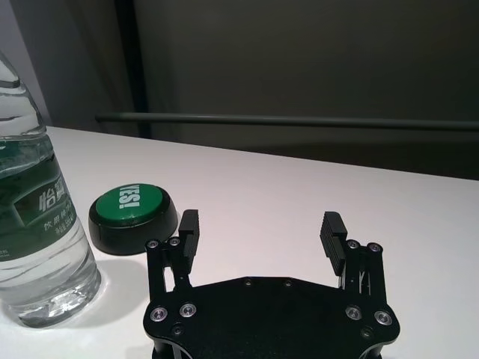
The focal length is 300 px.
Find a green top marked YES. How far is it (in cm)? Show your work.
Position in the image: (133, 214)
Endpoints: (96, 203), (161, 201)
Span in pixels = √((161 - 96)² + (203 - 201)²) = 65 px
Actual span ≈ 6.6 cm
Distance from the camera = focal length × actual span / span in pixels = 300 × 6.6 / 65 = 30.5 cm
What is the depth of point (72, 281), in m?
0.183
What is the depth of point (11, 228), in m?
0.147
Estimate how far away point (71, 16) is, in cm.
65.1
